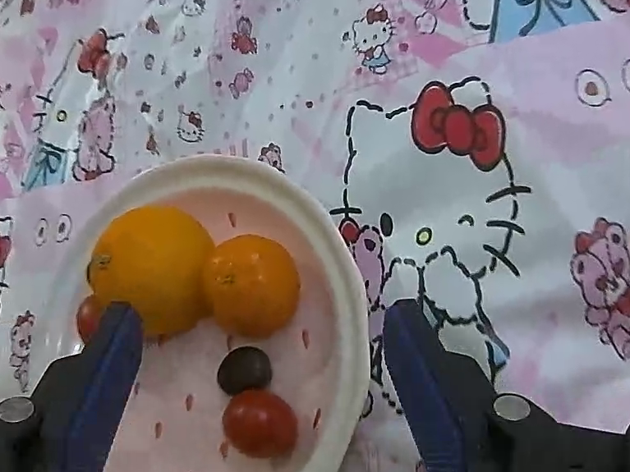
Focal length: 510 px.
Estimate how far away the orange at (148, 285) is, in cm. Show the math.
Physical span ≈ 6.1 cm
Endpoints: (146, 335), (152, 205)
Span in pixels = √((152 − 146)² + (335 − 205)²) = 130 px
Distance from the camera = focal length × physical span / span in pixels = 510 × 6.1 / 130 = 23.9 cm
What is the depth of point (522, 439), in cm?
6.5
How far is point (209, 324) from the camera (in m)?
0.24
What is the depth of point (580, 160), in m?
0.16
